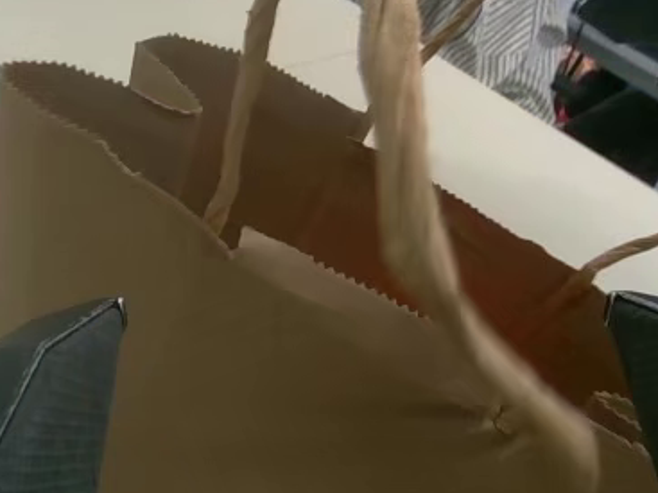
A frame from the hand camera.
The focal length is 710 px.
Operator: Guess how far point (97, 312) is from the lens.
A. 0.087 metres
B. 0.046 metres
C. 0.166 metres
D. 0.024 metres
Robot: A
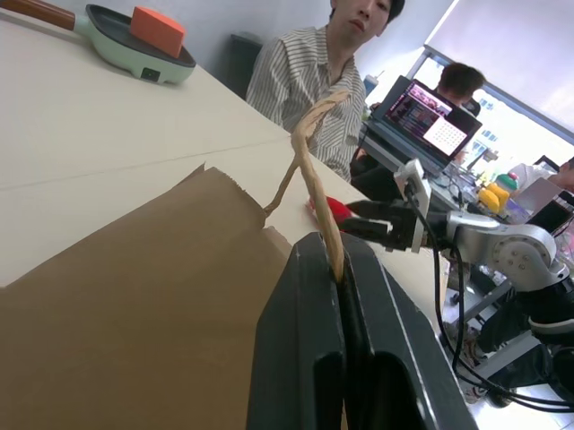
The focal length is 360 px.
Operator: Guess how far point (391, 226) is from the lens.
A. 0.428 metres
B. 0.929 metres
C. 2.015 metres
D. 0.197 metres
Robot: A
